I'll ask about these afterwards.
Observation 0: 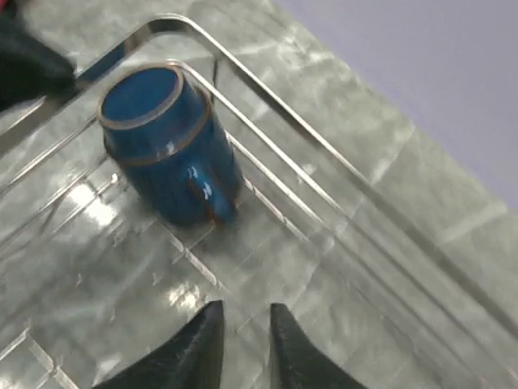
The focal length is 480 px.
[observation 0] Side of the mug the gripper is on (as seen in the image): right
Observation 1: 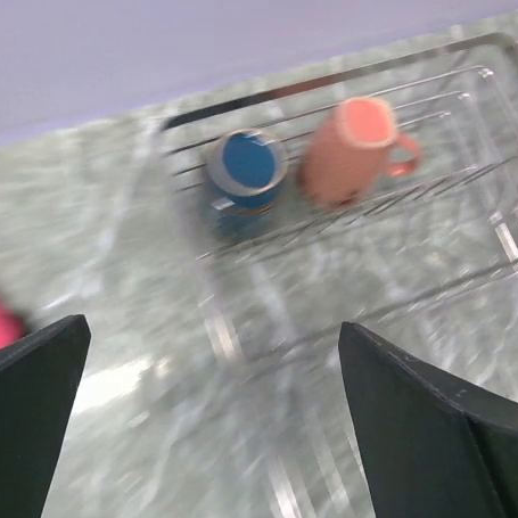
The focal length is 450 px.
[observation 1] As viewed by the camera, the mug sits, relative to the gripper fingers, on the right.
